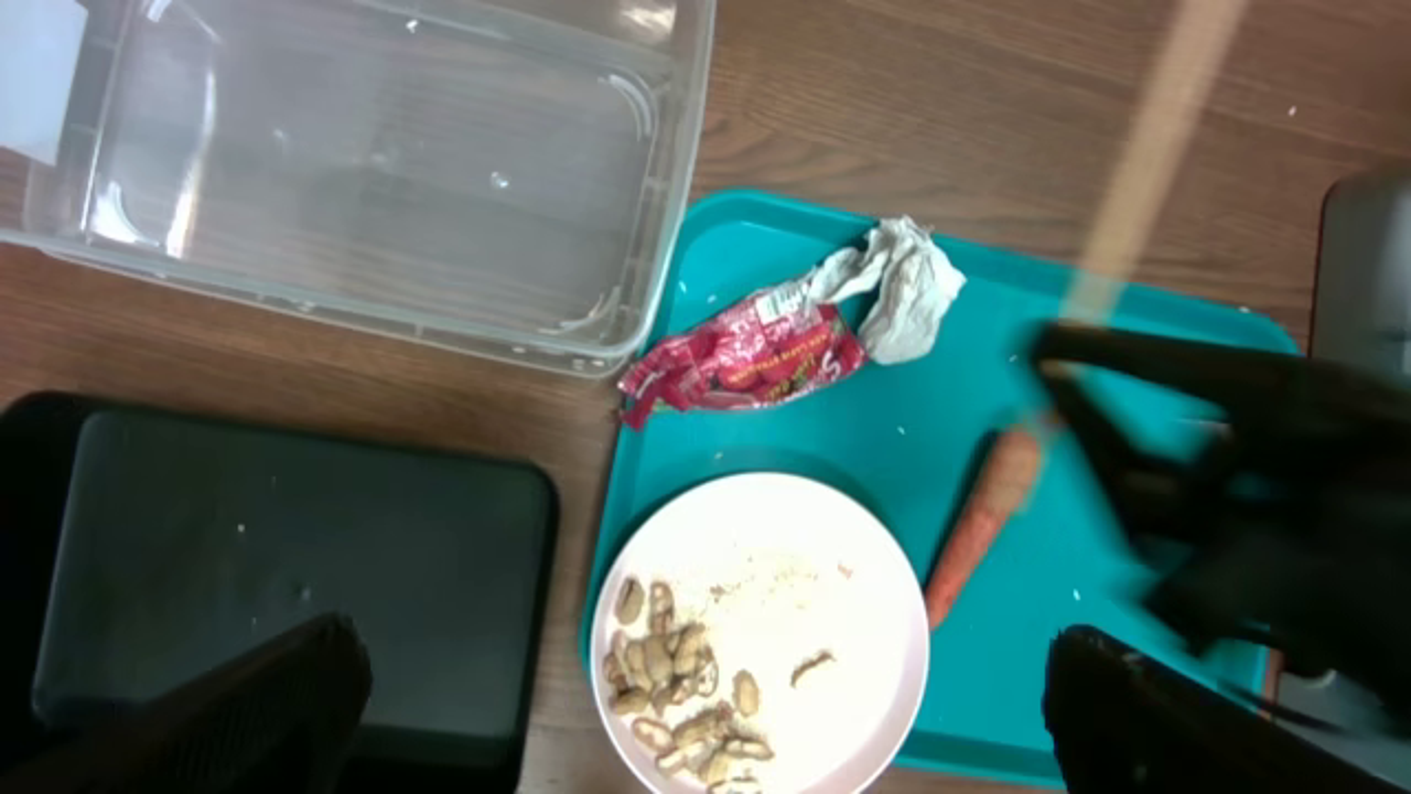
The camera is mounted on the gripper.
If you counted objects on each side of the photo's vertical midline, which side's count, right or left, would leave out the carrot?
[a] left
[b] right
a

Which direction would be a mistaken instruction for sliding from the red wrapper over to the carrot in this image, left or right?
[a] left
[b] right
a

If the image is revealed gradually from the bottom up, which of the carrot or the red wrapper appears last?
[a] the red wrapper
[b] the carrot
a

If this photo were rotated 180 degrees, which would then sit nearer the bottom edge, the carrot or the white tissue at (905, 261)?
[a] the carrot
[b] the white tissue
b

